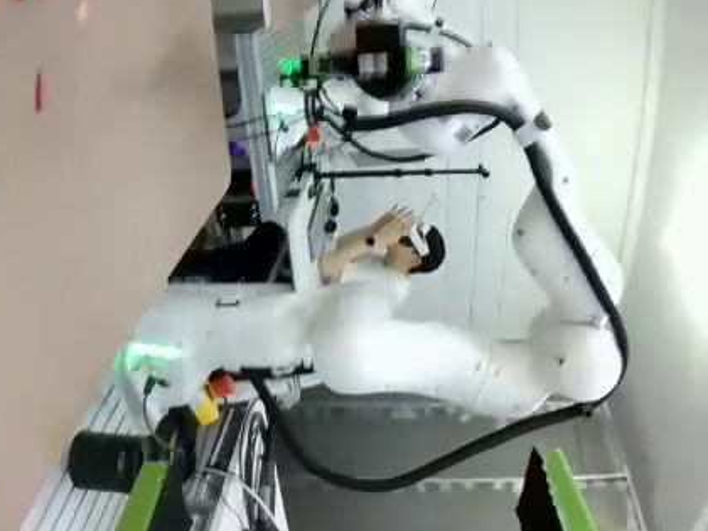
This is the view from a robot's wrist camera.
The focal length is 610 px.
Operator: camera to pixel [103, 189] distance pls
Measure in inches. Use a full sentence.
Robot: The distance between the lens and pixel [103, 189] is 21.4 inches.
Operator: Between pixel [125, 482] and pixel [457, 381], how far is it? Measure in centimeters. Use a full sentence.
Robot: The distance of pixel [457, 381] from pixel [125, 482] is about 46.0 centimeters.
